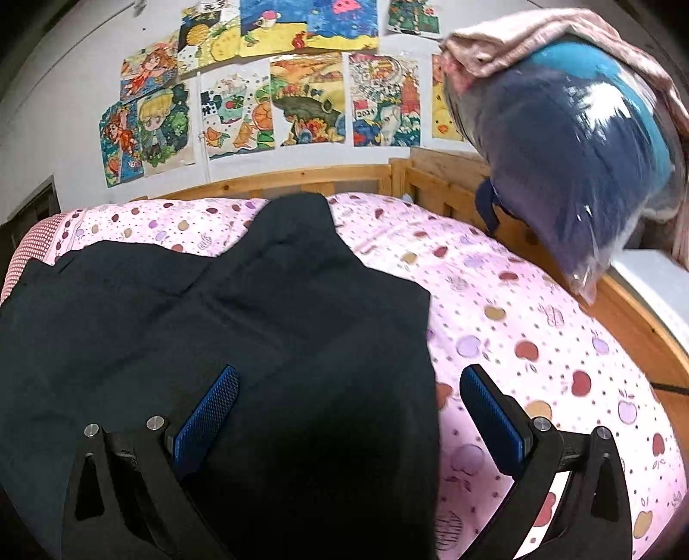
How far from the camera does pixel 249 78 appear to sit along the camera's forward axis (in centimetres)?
66.4

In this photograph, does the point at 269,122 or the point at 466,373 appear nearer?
the point at 466,373

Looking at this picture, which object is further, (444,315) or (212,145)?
(212,145)

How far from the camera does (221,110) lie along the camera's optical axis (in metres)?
0.713

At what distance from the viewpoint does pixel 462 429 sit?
125 mm

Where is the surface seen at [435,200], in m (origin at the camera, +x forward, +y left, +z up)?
(0.680, -0.246, 0.251)

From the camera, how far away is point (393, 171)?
85.2cm

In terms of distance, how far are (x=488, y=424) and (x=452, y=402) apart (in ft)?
0.222

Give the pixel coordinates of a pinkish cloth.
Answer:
[538,34]

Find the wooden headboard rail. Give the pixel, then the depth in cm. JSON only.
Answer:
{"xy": [301, 181], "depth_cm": 85.8}

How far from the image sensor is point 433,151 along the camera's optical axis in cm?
70.5

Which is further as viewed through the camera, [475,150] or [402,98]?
[475,150]

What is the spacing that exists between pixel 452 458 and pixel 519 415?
67 mm

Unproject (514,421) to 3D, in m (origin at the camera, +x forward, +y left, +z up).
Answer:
(0.065, -0.054, -0.042)

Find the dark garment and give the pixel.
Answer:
(215, 310)

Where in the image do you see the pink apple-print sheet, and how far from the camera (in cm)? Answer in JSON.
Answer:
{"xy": [508, 327], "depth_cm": 17.1}

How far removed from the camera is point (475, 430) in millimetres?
122

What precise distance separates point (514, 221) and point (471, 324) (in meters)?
0.224

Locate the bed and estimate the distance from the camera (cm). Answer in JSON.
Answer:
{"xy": [538, 301], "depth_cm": 18.1}

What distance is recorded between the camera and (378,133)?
0.843 metres

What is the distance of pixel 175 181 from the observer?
0.824 m

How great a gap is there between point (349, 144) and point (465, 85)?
25.63 inches
